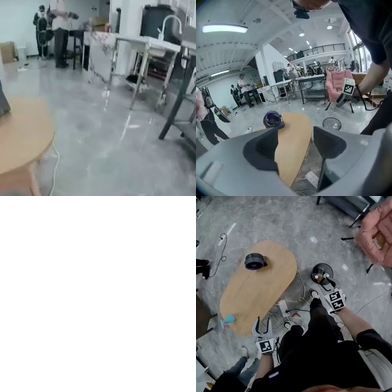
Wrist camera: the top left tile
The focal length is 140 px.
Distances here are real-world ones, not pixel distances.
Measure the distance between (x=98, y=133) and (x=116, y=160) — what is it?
316 mm

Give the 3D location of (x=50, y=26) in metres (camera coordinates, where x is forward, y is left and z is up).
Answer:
(3.194, 0.975, 1.710)

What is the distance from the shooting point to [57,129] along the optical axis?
1157mm

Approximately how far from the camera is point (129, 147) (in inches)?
43.95

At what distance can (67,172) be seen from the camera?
762 mm

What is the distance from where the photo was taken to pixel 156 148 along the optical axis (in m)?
1.18

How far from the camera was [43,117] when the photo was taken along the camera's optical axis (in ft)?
1.61

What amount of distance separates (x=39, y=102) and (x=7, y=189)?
0.40 m

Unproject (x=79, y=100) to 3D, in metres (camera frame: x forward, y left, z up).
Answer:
(1.793, 0.220, -0.024)

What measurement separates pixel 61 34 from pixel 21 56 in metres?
2.20

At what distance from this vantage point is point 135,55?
2431 millimetres

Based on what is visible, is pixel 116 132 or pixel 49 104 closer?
pixel 116 132

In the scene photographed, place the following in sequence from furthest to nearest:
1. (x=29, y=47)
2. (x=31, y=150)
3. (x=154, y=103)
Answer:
(x=29, y=47)
(x=154, y=103)
(x=31, y=150)

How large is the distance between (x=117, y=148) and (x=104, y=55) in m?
1.72

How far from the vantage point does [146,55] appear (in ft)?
5.13

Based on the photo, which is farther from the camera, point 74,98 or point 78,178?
point 74,98

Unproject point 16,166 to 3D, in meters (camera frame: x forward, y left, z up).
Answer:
(0.265, 0.192, -0.157)

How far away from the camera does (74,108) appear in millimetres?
1562

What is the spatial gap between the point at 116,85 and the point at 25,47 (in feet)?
11.90

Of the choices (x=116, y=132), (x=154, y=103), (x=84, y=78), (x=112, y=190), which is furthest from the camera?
(x=84, y=78)

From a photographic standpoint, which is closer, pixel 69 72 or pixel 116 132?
pixel 116 132

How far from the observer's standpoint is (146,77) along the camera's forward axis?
215.6cm

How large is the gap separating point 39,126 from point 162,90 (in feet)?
5.70
